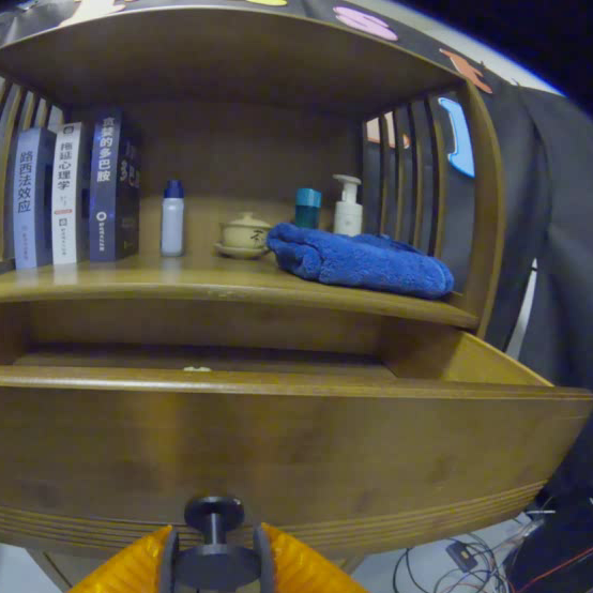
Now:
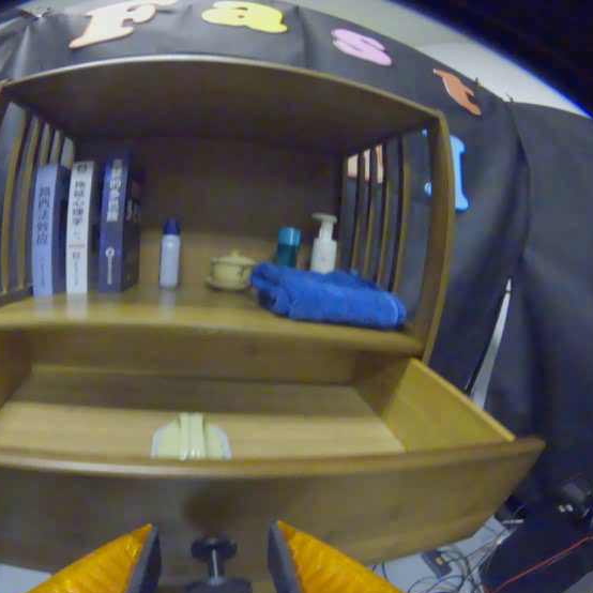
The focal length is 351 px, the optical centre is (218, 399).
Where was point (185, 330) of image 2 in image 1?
[190, 293]
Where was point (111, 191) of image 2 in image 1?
[102, 150]
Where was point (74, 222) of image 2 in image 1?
[60, 186]
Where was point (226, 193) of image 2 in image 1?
[234, 155]
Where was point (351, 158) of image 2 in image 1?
[371, 122]
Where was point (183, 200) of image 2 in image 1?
[186, 166]
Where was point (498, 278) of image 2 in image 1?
[524, 257]
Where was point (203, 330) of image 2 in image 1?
[214, 293]
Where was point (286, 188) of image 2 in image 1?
[301, 153]
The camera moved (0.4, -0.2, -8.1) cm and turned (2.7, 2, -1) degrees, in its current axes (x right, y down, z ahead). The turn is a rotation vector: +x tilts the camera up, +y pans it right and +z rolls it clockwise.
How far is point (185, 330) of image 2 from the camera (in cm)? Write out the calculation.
In image 1: (190, 293)
Lens distortion: too large to triangulate
Depth by eye ≈ 33.8 cm
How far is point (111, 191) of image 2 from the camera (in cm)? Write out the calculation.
In image 1: (102, 150)
Lens distortion: too large to triangulate
Depth by eye ≈ 40.9 cm
